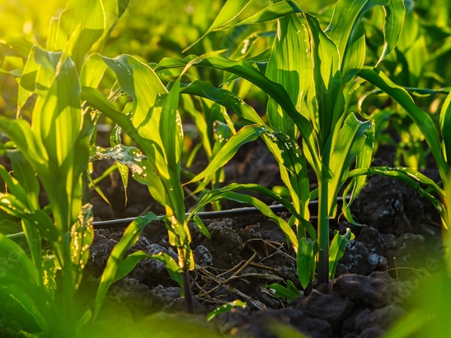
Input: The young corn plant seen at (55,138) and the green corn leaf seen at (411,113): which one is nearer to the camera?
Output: the young corn plant
